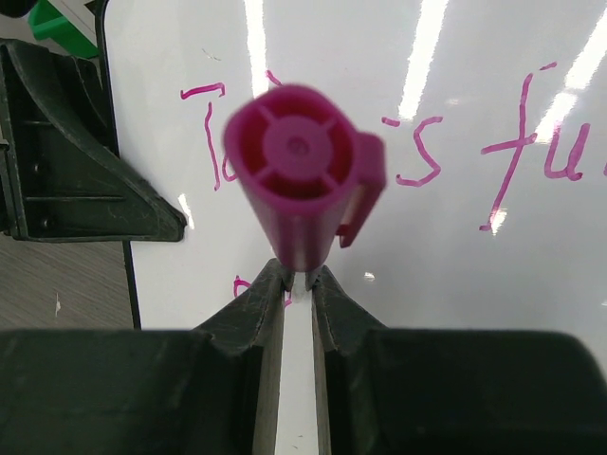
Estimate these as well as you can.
**What is the depth value of pixel 590,60, in centimetres? No need to be exact. Format: JSON**
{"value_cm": 13}

**Estimate how far the writing at pixel 517,156 lies from pixel 223,209 in the physical scene. Answer in centimetres. No need to be exact. Format: JSON**
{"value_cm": 14}

**How far from the camera would you say the magenta marker at pixel 299,171 is, in centimetres? No need to be exact. Format: JSON**
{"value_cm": 6}

**Which is at a greater distance from the camera, pixel 570,118 or pixel 223,209? Format: JSON**
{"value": "pixel 223,209"}

**I'm trying to figure out if the writing at pixel 517,156 or pixel 78,333 is closer to the camera. Which? Format: JSON**
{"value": "pixel 78,333"}

**Pixel 261,366 or pixel 471,328: which one is farther away from the camera? Format: JSON**
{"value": "pixel 471,328"}

**Any idea how far pixel 590,60 is from the magenta marker at pixel 299,171, in centimetres? No need to be exact. Format: JSON**
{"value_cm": 13}

